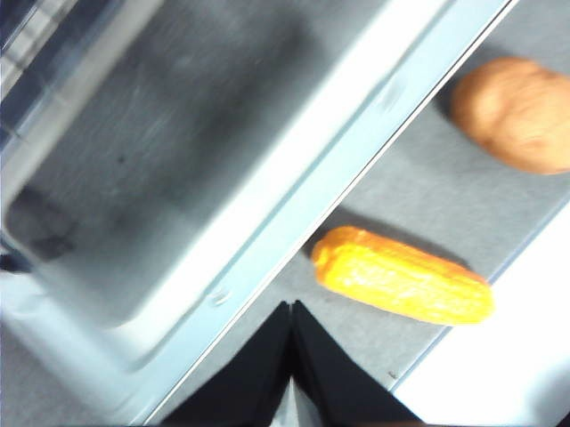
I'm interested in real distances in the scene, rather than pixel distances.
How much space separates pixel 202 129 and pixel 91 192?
83mm

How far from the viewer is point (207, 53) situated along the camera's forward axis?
0.254m

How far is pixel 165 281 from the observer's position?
0.278 metres

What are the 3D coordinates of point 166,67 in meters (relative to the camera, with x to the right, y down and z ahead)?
(-0.078, -0.092, 0.254)

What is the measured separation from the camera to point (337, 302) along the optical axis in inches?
11.66

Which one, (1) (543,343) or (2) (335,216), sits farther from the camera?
(1) (543,343)

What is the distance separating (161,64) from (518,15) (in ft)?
0.770

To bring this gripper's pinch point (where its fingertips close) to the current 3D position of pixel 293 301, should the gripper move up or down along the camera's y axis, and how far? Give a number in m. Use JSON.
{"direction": "down", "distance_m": 0.034}

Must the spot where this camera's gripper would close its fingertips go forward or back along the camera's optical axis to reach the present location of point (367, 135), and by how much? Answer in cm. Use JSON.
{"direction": "forward", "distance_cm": 9.1}

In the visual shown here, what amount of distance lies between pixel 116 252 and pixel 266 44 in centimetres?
16.8

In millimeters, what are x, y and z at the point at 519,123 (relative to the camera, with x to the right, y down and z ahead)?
(129, -51, 230)

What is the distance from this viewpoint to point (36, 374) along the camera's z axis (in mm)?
282

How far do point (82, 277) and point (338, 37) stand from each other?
0.759 ft

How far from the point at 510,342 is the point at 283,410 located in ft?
0.917

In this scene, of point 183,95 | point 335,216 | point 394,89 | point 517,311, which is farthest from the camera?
point 517,311

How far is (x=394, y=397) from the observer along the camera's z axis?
70 mm

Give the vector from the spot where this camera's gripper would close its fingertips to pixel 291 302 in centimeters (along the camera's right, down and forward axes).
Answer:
(-0.1, 3.5, 17.0)

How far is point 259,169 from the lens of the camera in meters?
0.270

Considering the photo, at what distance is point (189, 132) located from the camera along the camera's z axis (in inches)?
10.32

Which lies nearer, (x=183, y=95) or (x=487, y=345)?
(x=183, y=95)

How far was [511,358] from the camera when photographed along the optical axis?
1.048 ft

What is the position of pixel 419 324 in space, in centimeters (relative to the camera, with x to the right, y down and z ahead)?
(9.6, 8.3, 30.6)

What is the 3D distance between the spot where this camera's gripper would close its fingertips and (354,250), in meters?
0.128

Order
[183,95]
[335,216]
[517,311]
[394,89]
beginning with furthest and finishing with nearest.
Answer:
1. [517,311]
2. [335,216]
3. [183,95]
4. [394,89]

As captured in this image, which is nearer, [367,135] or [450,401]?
[367,135]

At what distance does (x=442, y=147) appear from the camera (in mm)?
282

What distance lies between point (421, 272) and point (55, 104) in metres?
0.251
